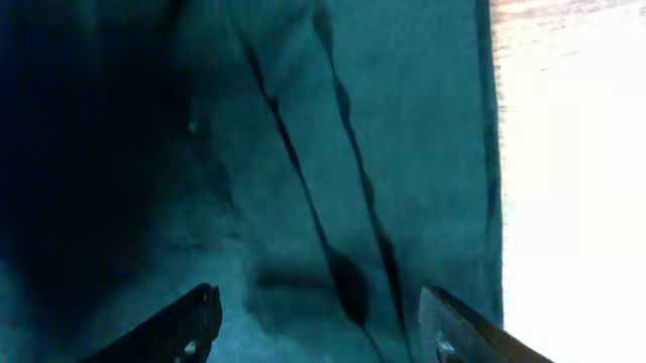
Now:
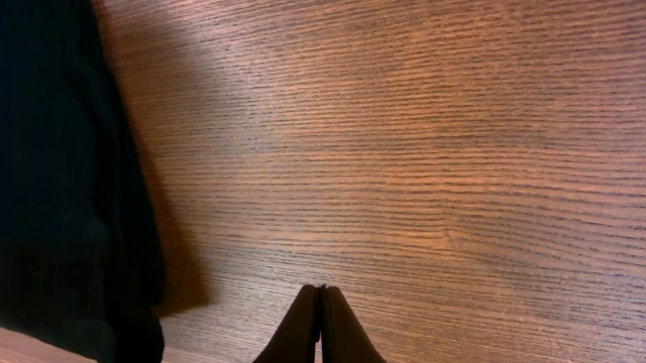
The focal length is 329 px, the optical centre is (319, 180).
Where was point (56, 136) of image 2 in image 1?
out of view
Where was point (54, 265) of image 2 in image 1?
out of view
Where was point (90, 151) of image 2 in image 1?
out of view
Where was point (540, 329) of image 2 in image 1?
out of view
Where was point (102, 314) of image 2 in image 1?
out of view
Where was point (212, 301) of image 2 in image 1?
out of view
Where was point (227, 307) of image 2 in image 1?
out of view
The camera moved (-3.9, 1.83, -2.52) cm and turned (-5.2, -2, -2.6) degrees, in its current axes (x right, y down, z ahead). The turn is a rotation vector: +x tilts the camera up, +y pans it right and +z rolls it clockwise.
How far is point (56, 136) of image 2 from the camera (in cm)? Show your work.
Same point in image 1: out of view, so can't triangulate
Depth ≈ 20.0 cm
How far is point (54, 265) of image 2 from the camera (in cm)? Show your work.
Same point in image 1: out of view, so can't triangulate
Depth ≈ 22.4 cm
